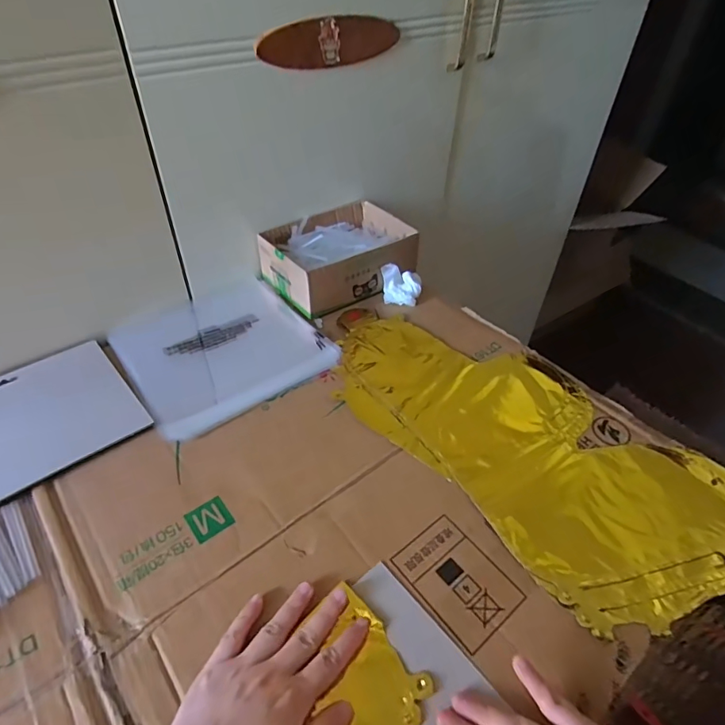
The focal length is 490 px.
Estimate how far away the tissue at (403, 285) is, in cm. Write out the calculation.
Edges: (395, 264), (395, 304)
Physical span ≈ 5.3 cm
Span in pixels = 304 - 264 = 40 px
Distance = focal length * physical span / span in pixels = 490 * 5.3 / 40 = 64.9 cm
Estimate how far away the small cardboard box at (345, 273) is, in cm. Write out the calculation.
Edges: (267, 282), (418, 232)
Physical span ≈ 21.6 cm
Span in pixels = sqrt((418 - 267)^2 + (282 - 232)^2) = 159 px
Distance = focal length * physical span / span in pixels = 490 * 21.6 / 159 = 66.6 cm
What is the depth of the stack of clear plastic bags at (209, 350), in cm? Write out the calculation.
Edges: (145, 406), (309, 323)
Physical span ≈ 21.9 cm
Span in pixels = sqrt((309 - 145)^2 + (406 - 323)^2) = 184 px
Distance = focal length * physical span / span in pixels = 490 * 21.9 / 184 = 58.3 cm
